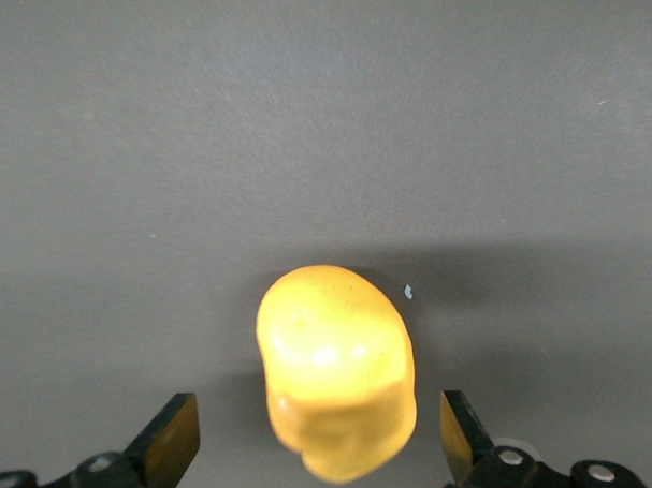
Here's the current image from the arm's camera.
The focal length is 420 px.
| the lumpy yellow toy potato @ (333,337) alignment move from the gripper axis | 1 centimetre to the right, 3 centimetres up |
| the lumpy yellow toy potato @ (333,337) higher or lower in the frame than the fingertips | higher |
